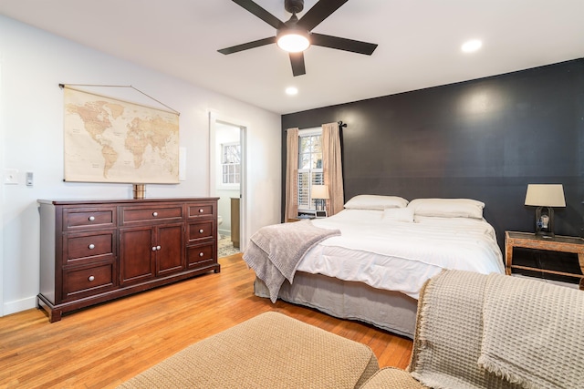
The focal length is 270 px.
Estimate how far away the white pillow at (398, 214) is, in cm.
333.6
